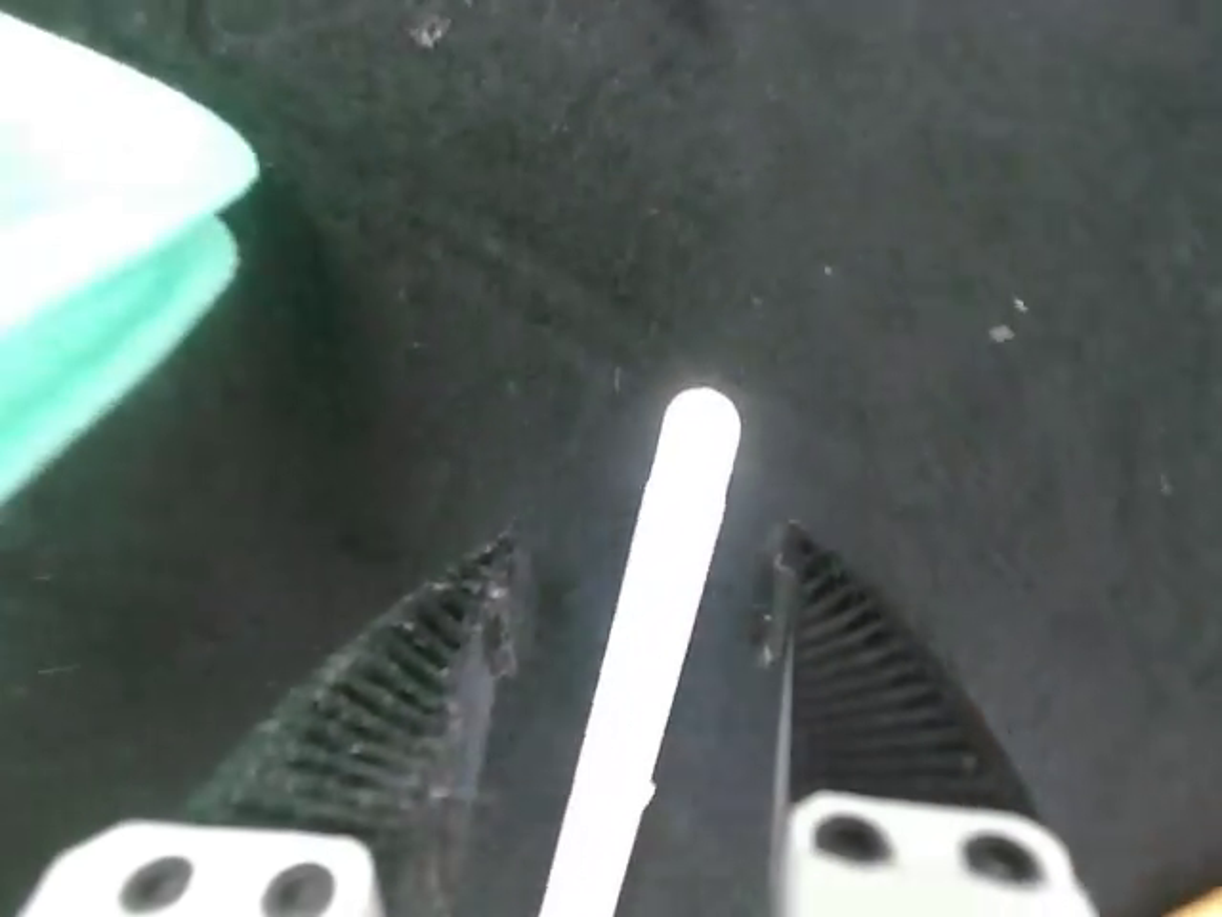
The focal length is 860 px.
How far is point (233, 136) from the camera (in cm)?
11.5
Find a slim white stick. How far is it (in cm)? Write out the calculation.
Location: (659, 612)
Edge pixels: (606, 647), (682, 666)
Apparent span = √((682 − 606)² + (666 − 647)²) = 78 px
Actual span ≈ 1.3 cm
Depth = focal length × actual span ÷ apparent span = 860 × 1.3 ÷ 78 = 14.3 cm
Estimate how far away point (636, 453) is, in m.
0.133
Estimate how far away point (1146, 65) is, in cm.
11.7
